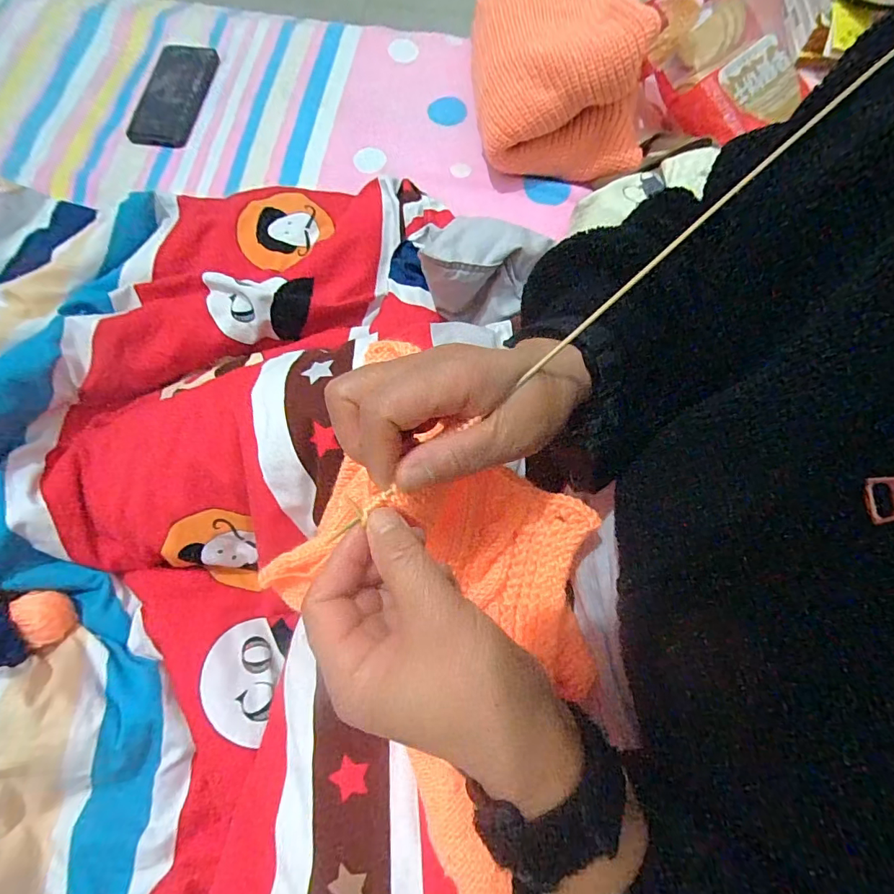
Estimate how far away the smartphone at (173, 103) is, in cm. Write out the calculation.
Edge pixels: (193, 46), (152, 146)
True size across the line of sight ≈ 14.5 cm
Apparent size = √((193 - 152)² + (146 - 46)²) = 108 px
Focal length ≈ 480 px
Distance from the camera = focal length × true size / apparent size = 480 × 14.5 / 108 = 64.4 cm
